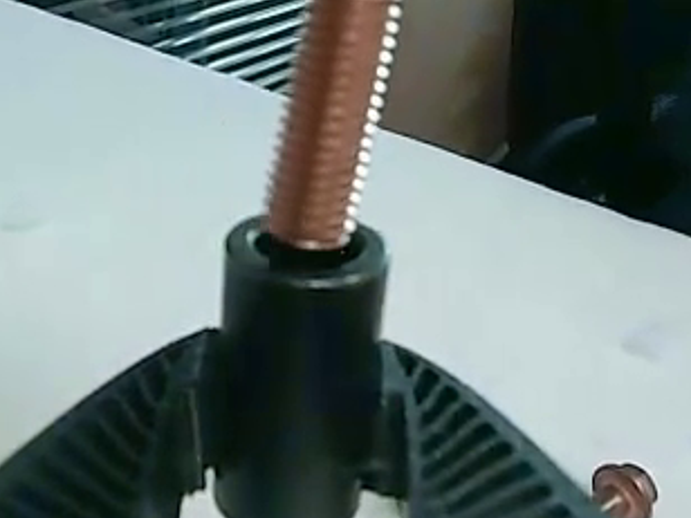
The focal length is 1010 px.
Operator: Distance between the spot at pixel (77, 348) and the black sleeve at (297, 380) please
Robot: 0.276 metres.
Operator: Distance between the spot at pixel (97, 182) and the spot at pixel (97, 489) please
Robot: 0.404 metres.
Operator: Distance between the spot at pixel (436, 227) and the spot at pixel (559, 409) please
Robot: 0.136 metres.
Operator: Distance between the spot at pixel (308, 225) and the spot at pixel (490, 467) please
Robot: 0.034 metres.
